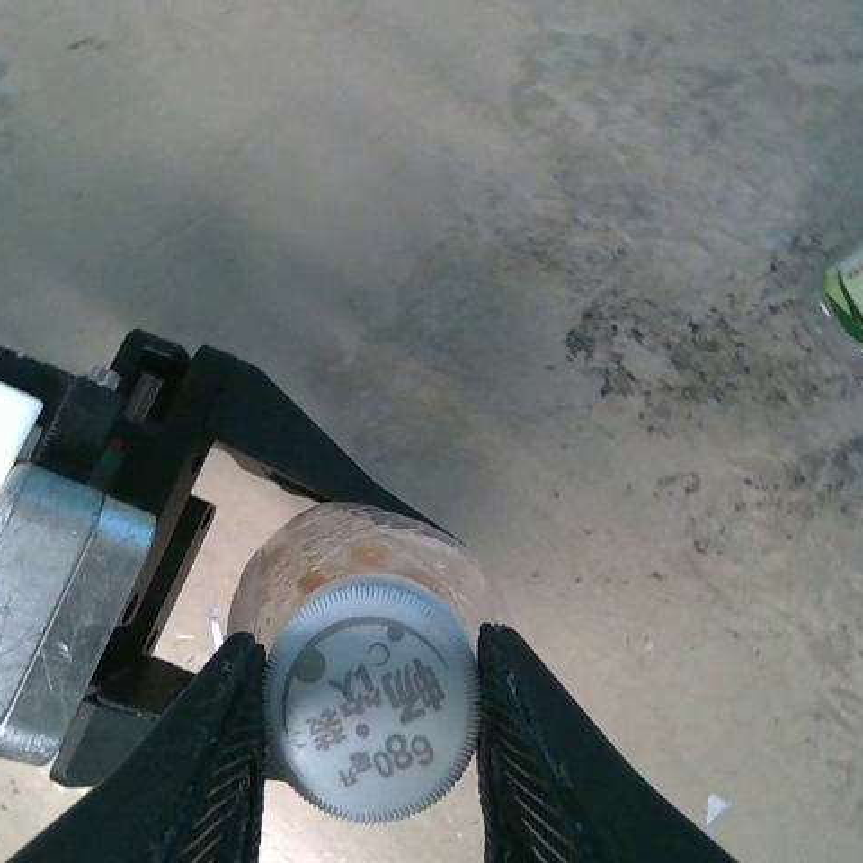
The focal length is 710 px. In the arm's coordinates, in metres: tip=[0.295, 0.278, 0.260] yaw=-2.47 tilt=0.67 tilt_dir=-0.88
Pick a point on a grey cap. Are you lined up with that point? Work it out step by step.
Grey cap: at (373, 698)
Going straight down, the gripper lands at: (374, 667)
Gap right in the picture ≈ 0.000 m
Gap up in the picture ≈ -0.003 m
Picture right, in the arm's axes = (cos(yaw), sin(yaw)) = (cos(-2.47), sin(-2.47)) = (-0.783, -0.622)
Picture up, in the arm's axes = (-sin(yaw), cos(yaw)) = (0.622, -0.783)
Move = gap right × picture right + gap up × picture up = 0.000 × (-0.783, -0.622) + (-0.003) × (0.622, -0.783) = (-0.002, 0.002) m
Goal = tip + move = (0.295, 0.278) + (-0.002, 0.002) = (0.293, 0.280) m
Length of the move = √((-0.002)² + 0.002²) = 0.003 m
Lined up (within 0.02 m)? 0.003 < 0.02, so yes
